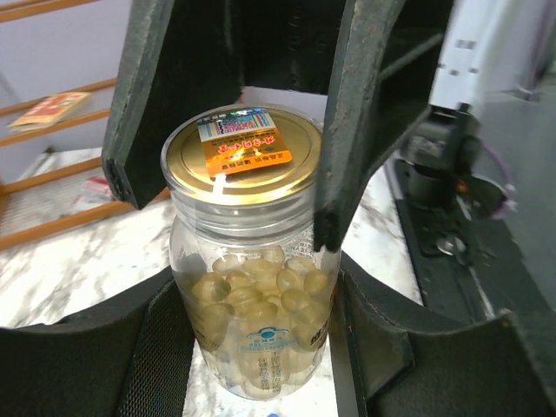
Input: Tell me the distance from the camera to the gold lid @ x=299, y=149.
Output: 78 millimeters
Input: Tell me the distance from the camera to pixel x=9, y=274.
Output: 504 millimeters
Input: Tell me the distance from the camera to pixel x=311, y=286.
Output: 90 millimeters
